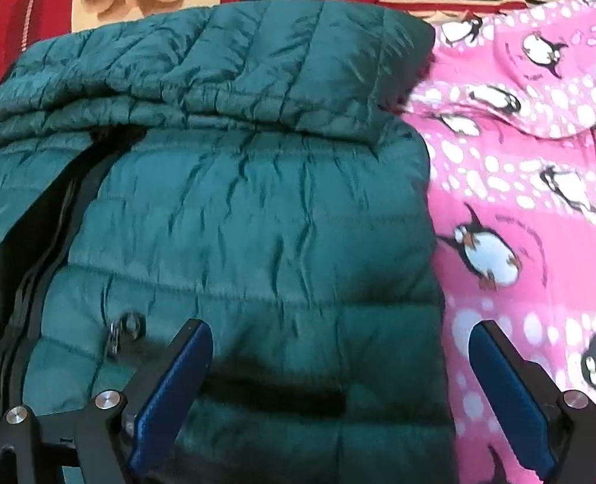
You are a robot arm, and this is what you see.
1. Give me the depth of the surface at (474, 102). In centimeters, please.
27 cm
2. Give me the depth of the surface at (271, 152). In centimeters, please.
21 cm
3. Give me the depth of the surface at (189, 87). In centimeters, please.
21 cm
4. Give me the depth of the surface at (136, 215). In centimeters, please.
19 cm
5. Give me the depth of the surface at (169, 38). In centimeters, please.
25 cm
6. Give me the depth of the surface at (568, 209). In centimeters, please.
20 cm
